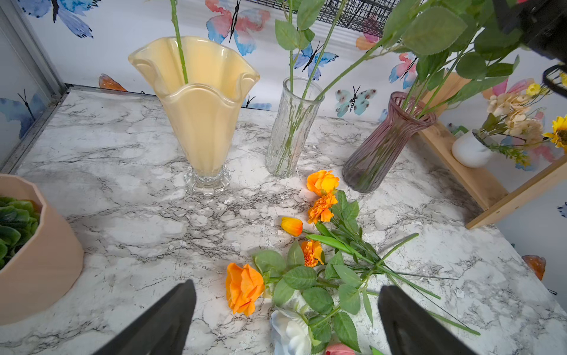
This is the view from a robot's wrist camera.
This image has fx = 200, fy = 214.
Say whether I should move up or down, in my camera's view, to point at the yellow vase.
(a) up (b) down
a

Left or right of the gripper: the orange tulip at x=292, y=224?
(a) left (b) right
b

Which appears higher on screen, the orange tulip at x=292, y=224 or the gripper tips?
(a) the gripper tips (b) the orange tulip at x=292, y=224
b

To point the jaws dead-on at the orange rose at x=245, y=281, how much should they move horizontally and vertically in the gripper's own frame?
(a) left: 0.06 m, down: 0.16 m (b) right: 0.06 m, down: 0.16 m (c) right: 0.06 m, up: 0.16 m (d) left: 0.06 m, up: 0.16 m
a

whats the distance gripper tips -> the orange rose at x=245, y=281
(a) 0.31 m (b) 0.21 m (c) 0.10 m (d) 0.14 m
b

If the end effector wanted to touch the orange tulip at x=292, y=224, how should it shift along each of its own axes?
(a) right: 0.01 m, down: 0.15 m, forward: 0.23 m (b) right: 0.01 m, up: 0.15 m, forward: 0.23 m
a

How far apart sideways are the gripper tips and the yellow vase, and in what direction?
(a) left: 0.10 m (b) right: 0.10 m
a

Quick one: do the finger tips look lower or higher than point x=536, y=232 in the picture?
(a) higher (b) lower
b

